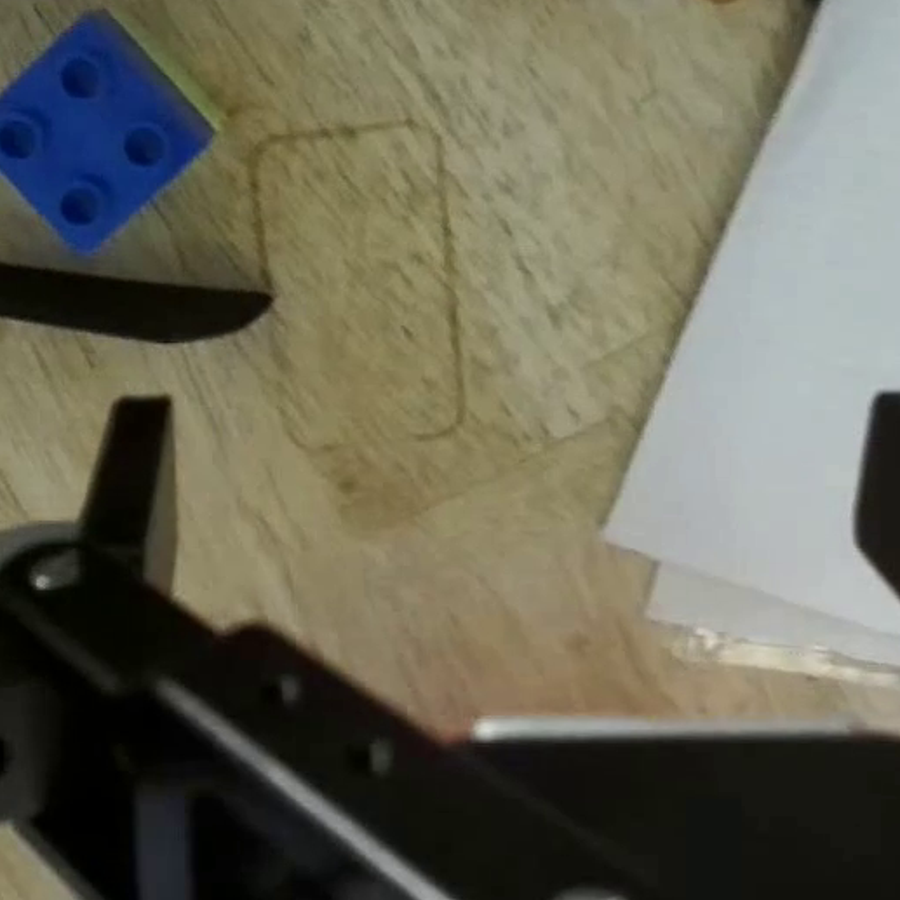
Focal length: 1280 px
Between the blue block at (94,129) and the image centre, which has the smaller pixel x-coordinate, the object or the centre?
the object
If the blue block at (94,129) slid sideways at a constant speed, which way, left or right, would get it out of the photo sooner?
left
